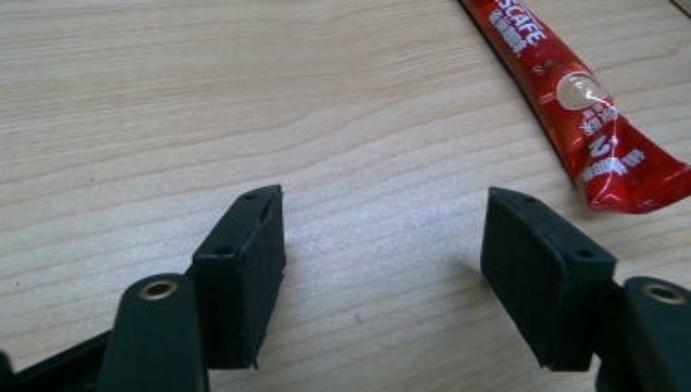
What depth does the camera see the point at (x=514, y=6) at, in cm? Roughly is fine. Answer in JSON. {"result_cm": 15}
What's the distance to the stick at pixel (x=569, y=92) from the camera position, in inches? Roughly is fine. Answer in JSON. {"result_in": 5}
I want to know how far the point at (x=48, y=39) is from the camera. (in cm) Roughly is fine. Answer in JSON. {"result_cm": 15}
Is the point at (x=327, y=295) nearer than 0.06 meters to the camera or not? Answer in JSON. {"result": false}
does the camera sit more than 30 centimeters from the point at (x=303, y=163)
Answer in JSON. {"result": false}
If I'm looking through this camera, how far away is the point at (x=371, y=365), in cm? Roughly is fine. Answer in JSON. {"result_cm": 10}
